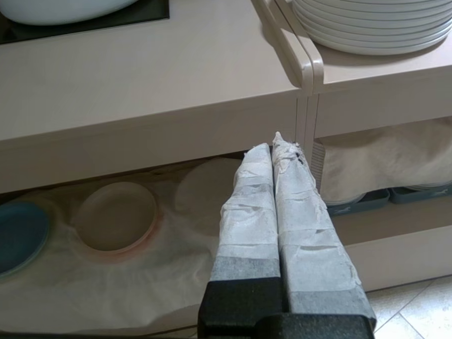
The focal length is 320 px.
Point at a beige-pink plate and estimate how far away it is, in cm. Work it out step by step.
Position in the image: (115, 215)
Edge pixels: (81, 239), (152, 194)
Span in pixels = √((152 - 81)² + (239 - 194)²) = 84 px
Actual span ≈ 19.2 cm
Depth = focal length × actual span / span in pixels = 320 × 19.2 / 84 = 73.1 cm
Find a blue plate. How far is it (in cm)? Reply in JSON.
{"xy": [2, 238], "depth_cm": 77.8}
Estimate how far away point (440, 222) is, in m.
0.807
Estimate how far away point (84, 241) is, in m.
0.746
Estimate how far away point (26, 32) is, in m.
0.580
